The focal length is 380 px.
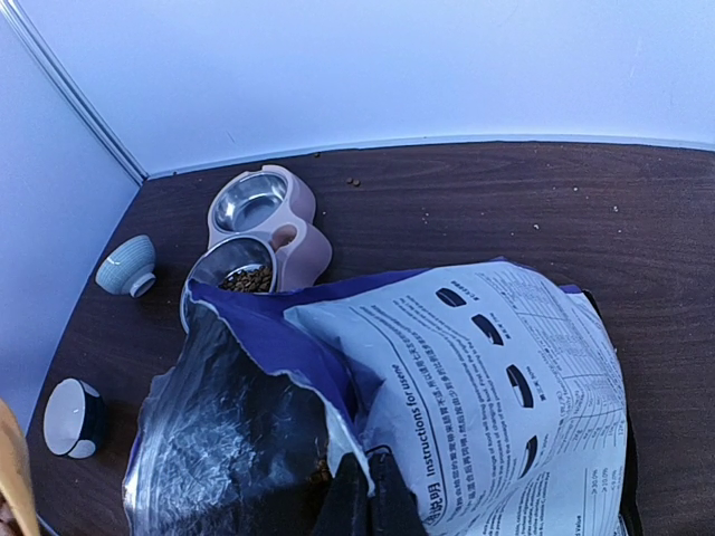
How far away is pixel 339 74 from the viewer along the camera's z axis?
1.666ft

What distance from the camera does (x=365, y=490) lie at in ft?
0.240

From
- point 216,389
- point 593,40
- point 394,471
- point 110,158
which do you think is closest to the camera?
point 394,471

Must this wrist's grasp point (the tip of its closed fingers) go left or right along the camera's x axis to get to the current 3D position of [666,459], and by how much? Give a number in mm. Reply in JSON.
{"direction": "right", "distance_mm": 276}

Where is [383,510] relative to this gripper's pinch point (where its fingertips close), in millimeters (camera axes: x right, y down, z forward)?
(2, -6, -28)

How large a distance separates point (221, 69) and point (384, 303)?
1.797ft

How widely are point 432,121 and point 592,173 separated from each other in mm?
248

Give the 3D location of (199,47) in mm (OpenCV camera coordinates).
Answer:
(-259, -345, 493)

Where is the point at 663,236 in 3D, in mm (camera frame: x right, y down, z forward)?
(360, -35, 355)

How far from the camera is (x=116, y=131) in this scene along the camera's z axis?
0.674 m

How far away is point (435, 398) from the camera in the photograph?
127 millimetres

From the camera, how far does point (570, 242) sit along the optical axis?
390 millimetres

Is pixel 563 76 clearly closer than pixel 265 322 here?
No

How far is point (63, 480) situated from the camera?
38.2cm

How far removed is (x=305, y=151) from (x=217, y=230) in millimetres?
224

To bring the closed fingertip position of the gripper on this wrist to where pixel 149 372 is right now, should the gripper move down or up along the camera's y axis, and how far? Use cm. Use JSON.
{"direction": "down", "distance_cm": 9.3}

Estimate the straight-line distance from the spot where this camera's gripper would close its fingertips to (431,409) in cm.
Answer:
3.8

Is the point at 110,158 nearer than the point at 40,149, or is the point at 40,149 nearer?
the point at 40,149

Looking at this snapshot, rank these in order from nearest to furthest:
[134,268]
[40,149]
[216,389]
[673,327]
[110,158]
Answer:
[216,389] → [673,327] → [134,268] → [40,149] → [110,158]

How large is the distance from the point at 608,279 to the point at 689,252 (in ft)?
0.415

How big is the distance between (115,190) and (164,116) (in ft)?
0.785

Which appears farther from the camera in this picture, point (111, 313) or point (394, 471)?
point (111, 313)

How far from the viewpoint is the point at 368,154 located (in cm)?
56.9

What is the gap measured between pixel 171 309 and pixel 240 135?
1.108ft

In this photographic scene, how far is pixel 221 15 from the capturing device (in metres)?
0.443

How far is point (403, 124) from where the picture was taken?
0.561m

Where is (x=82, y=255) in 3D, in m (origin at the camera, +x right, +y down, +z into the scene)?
(-0.589, -0.022, 0.645)
